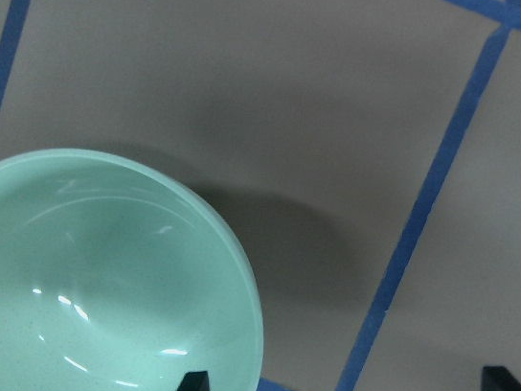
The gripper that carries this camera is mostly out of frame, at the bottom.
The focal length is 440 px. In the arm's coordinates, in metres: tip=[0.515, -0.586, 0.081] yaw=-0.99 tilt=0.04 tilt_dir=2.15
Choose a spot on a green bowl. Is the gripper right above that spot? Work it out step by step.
Green bowl: pixel (127, 288)
Where the gripper would land: (338, 306)
Gap right in the image ≈ -0.111 m
Gap up in the image ≈ 0.014 m
Image right, in the arm's axes = (cos(yaw), sin(yaw)) = (cos(-0.99), sin(-0.99)) = (0.549, -0.836)
Image up, in the arm's axes = (-sin(yaw), cos(yaw)) = (0.836, 0.549)
Move = gap right × image right + gap up × image up = -0.111 × (0.549, -0.836) + 0.014 × (0.836, 0.549) = (-0.049, 0.100) m
Goal = tip + move = (0.515, -0.586) + (-0.049, 0.100) = (0.466, -0.486) m
Length of the move = √((-0.049)² + 0.100²) = 0.111 m
Lined up (within 0.02 m)? 0.111 ≥ 0.02, so no
